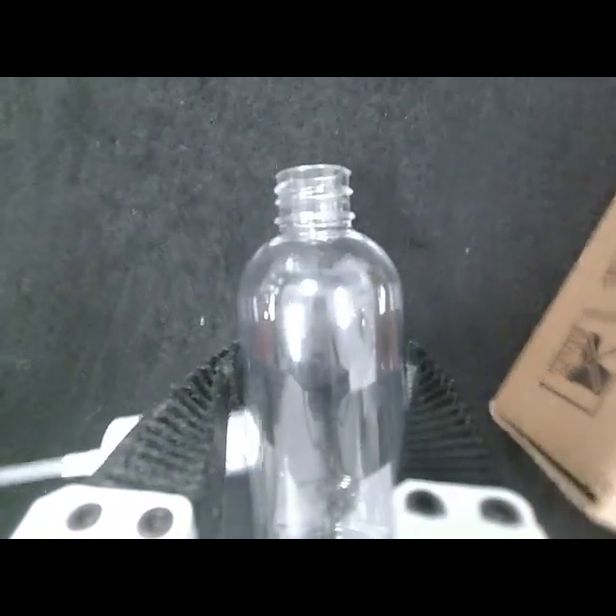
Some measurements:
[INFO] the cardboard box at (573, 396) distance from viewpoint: 111 millimetres.
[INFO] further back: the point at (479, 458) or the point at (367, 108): The point at (367, 108).
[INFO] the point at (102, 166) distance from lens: 131 millimetres.
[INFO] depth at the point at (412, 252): 142 millimetres.
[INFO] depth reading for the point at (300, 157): 129 millimetres.
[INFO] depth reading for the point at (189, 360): 138 millimetres.
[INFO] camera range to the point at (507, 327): 145 millimetres.
